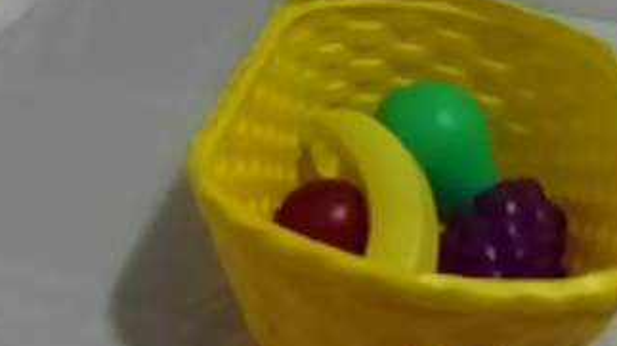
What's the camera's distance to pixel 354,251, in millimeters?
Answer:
342 millimeters
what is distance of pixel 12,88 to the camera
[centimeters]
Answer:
56.1 centimeters
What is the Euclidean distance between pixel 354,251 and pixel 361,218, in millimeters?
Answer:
16 millimeters
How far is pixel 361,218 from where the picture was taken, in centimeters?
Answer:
34.5 centimeters
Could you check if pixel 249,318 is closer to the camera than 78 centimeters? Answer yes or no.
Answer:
Yes
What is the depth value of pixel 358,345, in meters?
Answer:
0.282 meters
